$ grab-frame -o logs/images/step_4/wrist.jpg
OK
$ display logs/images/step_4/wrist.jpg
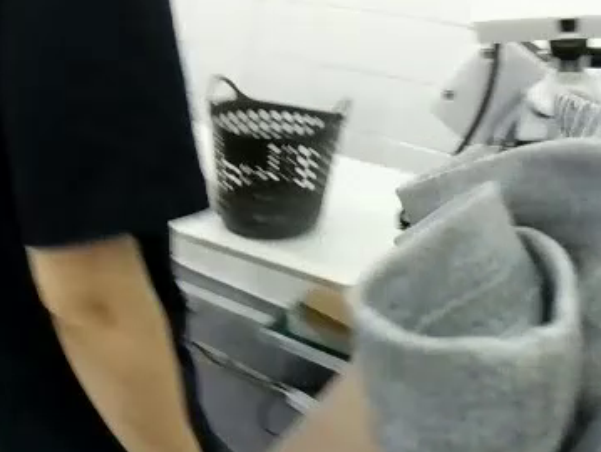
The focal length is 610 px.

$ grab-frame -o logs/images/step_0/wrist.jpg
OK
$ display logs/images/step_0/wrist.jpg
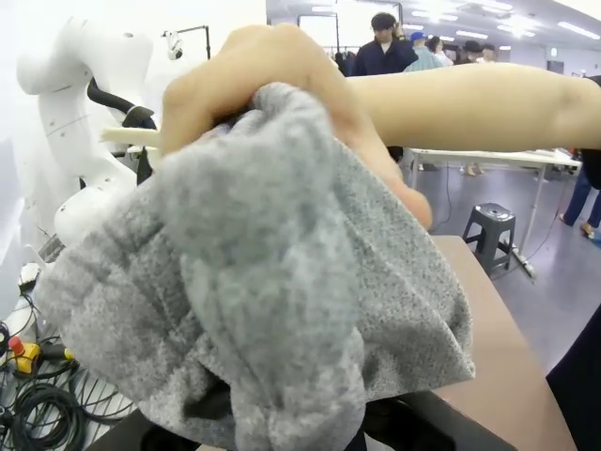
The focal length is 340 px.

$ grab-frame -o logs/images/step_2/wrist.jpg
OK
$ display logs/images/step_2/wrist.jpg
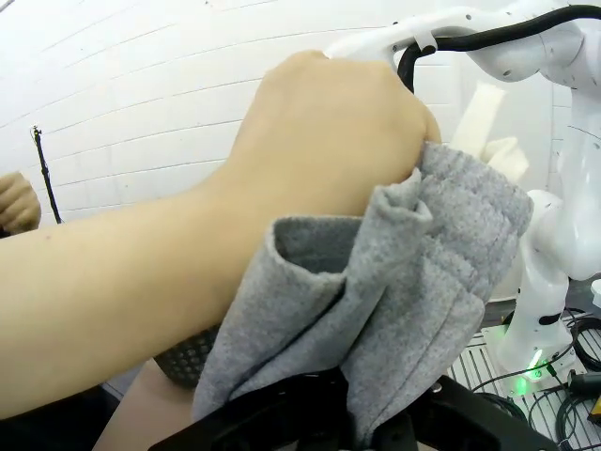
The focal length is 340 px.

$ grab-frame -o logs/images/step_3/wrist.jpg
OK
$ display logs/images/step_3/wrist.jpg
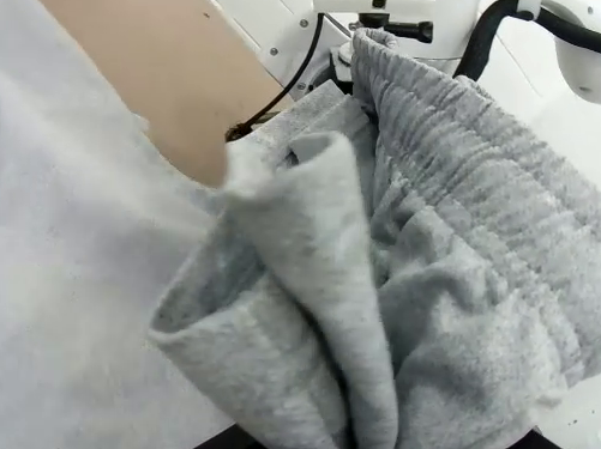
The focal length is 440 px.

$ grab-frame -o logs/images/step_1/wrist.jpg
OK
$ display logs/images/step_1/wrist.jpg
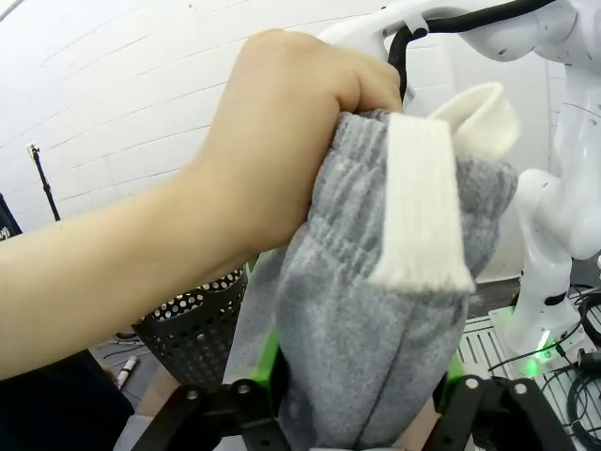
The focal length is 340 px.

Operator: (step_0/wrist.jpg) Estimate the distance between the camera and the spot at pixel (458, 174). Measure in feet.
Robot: 12.4 ft
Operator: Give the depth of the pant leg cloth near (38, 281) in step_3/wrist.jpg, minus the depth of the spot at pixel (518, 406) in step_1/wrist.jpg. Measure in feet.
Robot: 0.5 ft
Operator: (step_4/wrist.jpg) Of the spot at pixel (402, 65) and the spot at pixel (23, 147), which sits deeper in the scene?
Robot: The spot at pixel (402, 65)
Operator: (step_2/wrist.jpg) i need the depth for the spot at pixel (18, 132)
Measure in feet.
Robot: 6.1 ft
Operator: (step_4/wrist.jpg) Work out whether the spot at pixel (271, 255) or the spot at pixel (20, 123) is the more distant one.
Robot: The spot at pixel (271, 255)
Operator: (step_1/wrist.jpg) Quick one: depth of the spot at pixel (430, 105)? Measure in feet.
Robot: 5.4 ft
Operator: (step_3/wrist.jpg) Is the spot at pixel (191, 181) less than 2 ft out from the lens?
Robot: Yes
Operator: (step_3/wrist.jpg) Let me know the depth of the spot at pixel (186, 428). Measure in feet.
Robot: 0.8 ft
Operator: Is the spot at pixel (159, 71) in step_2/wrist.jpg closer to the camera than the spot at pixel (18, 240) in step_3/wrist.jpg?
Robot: No
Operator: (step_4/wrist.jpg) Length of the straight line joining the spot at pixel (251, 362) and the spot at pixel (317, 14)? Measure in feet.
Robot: 3.9 ft
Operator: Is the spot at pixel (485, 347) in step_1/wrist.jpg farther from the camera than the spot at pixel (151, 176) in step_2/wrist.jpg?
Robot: No
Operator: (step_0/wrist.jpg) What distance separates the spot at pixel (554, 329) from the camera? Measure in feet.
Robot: 5.1 ft
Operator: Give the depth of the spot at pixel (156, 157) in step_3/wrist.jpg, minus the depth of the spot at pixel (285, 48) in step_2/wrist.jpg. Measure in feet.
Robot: -4.1 ft
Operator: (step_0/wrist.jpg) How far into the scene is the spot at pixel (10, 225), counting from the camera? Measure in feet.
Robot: 2.3 ft
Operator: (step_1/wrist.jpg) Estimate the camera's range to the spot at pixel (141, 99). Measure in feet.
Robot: 5.6 ft
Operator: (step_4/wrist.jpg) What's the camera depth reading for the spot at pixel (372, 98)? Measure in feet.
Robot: 6.2 ft
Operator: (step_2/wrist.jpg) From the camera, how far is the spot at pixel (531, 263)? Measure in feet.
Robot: 1.9 ft
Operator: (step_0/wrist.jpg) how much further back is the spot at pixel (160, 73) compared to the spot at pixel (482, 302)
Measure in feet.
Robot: 5.2 ft
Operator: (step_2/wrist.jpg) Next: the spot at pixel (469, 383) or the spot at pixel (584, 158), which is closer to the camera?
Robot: The spot at pixel (584, 158)
